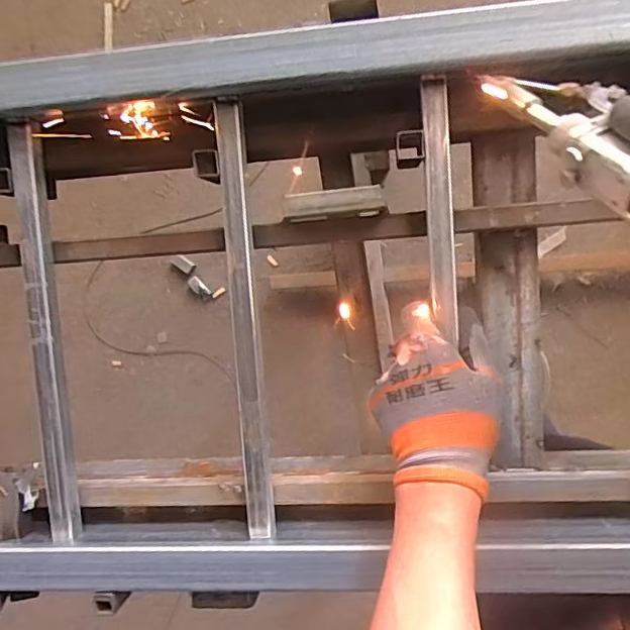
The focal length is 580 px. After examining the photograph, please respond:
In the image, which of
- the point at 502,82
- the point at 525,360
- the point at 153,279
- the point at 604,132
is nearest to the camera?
the point at 604,132

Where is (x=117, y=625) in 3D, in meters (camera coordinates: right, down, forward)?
(-0.487, 0.766, 1.429)

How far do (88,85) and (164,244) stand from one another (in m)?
0.139

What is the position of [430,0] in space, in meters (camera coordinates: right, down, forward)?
(0.253, -0.687, 1.266)

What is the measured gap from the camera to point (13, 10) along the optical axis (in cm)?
156.5

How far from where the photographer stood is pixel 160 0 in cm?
139.4

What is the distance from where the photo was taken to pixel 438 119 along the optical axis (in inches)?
17.64

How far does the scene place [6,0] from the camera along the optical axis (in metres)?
1.592

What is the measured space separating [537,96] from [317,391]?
1.056 m

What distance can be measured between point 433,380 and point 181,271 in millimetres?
1036

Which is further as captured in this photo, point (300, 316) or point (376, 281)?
point (300, 316)

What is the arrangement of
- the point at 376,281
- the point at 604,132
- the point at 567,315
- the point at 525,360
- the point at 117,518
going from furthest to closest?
the point at 567,315
the point at 376,281
the point at 117,518
the point at 525,360
the point at 604,132

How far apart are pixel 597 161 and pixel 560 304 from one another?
101.2 centimetres

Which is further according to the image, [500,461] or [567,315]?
[567,315]

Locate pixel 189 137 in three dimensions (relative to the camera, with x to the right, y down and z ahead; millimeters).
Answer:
(-112, -158, 516)

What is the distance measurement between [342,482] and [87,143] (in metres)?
0.374

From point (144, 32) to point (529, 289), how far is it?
1267 mm

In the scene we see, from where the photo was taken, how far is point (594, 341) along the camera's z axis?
1.264m

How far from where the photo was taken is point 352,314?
22.11 inches

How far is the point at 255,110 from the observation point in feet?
1.624

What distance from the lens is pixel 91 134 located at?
1.680 ft

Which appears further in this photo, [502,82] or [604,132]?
[502,82]

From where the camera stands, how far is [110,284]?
140.6cm
